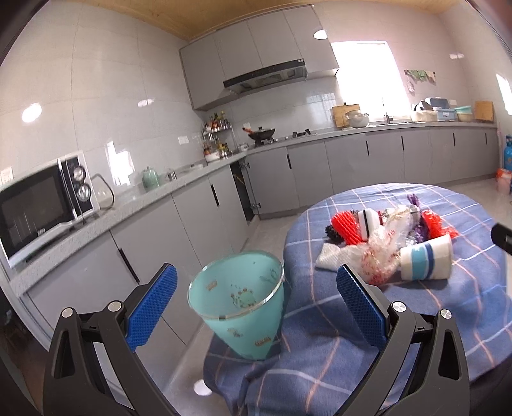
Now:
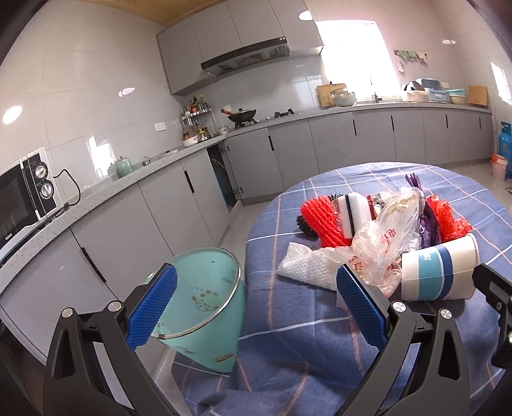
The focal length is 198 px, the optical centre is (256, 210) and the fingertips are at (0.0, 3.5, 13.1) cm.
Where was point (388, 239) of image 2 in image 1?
[390, 236]
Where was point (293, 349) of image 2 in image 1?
[328, 319]
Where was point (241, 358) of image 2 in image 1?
[285, 333]
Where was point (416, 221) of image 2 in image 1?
[409, 226]
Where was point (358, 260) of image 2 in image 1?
[372, 249]
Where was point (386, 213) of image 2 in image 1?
[389, 221]
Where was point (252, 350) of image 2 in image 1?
[295, 324]
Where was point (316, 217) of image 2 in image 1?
[343, 225]
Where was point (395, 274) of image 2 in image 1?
[395, 259]
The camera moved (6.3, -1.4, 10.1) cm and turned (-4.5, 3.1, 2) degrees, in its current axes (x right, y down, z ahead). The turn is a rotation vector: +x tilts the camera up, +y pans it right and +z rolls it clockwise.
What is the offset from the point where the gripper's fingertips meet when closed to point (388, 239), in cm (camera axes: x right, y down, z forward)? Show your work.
In image 1: (390, 236)
Lens distortion: large, but it mostly cancels out here
Without the rotation = (390, 236) rotated by (4.5, -3.1, -2) degrees = (375, 215)
Shift in y = 215 - 239 = -24 px
Pixels from centre = 215 - 210 = 5 px
Depth = (focal length · move down - pixels from centre · move ahead) / shift = (198 · (-1.4) - 5 · 10.1) / (-24) = (-277.2 - 50.5) / (-24) = -327.7 / (-24) = 13.7 cm
Right of the camera ≈ 11.0 cm
Down from the camera ≈ 2.4 cm
From the fingertips = (right, down, depth) - fingertips = (11.0, 2.4, 13.7) - (0.0, 3.5, 13.1) = (11.0, -1.1, 0.6) cm
Between the fingers? no
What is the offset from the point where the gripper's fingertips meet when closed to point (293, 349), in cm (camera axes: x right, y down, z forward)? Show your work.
In image 1: (328, 319)
Lens distortion: too large to triangulate
Depth ≈ 16.8 cm
Right of the camera ≈ 3.9 cm
Down from the camera ≈ 14.6 cm
From the fingertips = (right, down, depth) - fingertips = (3.9, 14.6, 16.8) - (0.0, 3.5, 13.1) = (3.9, 11.1, 3.7) cm
Between the fingers? no
